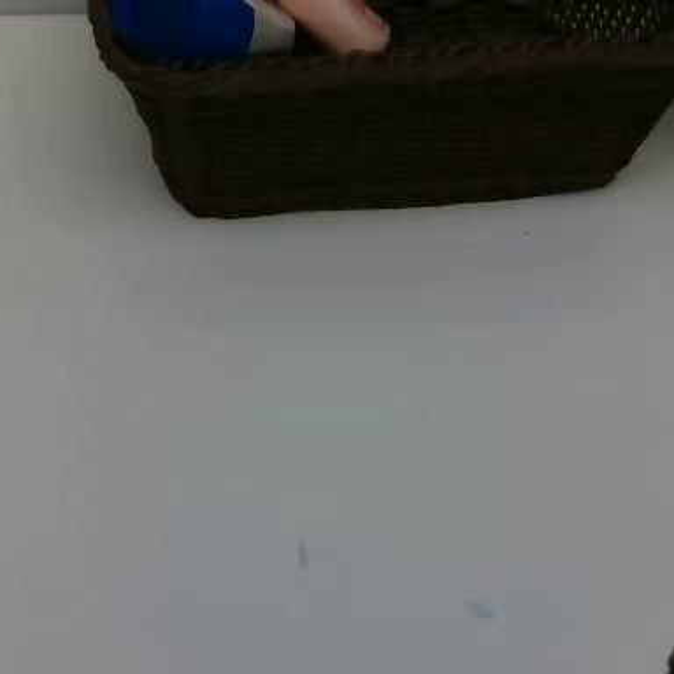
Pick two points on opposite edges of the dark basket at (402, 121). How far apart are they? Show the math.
Real size: about 24.8 cm
Edge pixels: (136, 109), (666, 109)
Size in the image = 666 - 136 = 530 px
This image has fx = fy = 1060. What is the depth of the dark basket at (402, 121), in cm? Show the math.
Distance from the camera = focal length * real size / size in the image = 1060 * 24.8 / 530 = 49.6 cm
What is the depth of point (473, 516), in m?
0.439
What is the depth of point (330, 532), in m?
0.432
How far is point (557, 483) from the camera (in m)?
0.450
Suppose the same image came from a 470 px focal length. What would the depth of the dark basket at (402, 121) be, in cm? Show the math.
Distance from the camera = focal length * real size / size in the image = 470 * 24.8 / 530 = 22.0 cm
